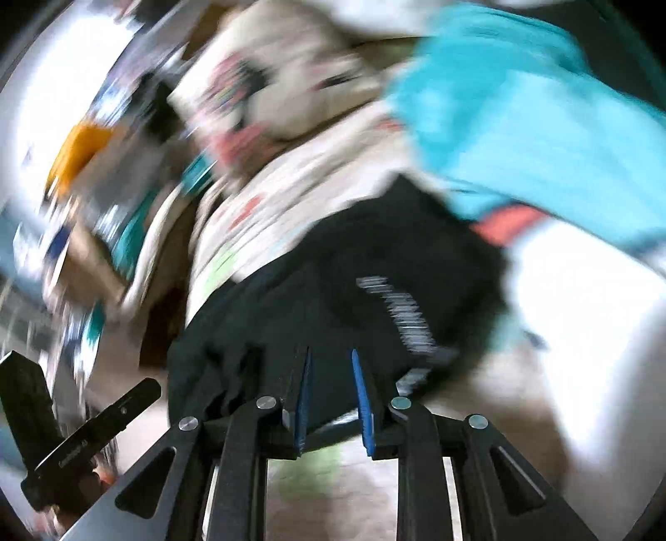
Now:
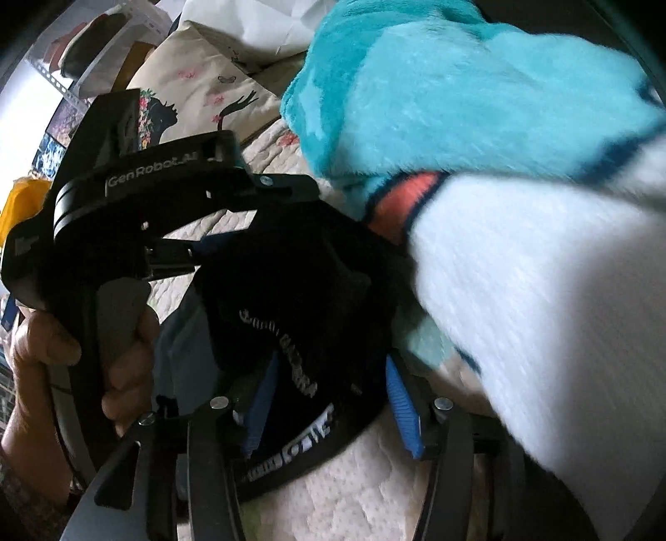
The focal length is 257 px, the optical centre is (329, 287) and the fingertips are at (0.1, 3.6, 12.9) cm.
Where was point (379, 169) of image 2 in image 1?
[496, 189]
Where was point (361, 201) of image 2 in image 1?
[469, 206]
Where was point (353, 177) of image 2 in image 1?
[469, 185]
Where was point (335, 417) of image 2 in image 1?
[428, 378]
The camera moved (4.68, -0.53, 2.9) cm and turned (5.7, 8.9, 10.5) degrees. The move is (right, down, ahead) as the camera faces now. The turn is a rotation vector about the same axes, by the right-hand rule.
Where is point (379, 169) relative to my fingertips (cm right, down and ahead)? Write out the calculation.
In image 1: (496, 189)
Lens distortion: too large to triangulate
Estimated depth: about 11.6 cm
Right of the camera: about 2.5 cm
Down from the camera: about -5.8 cm
From the fingertips = (right, down, depth) - fingertips = (2.5, -5.8, 11.6) - (0.1, 3.6, 12.9) = (2.4, -9.4, -1.3) cm
Between the fingers? no
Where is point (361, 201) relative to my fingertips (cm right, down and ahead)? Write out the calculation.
In image 1: (469, 206)
Lens distortion: too large to triangulate
Estimated depth: about 14.7 cm
Right of the camera: about 1.9 cm
Down from the camera: about -5.1 cm
From the fingertips = (right, down, depth) - fingertips = (1.9, -5.1, 14.7) - (0.1, 3.6, 12.9) = (1.8, -8.7, 1.8) cm
Between the fingers? no
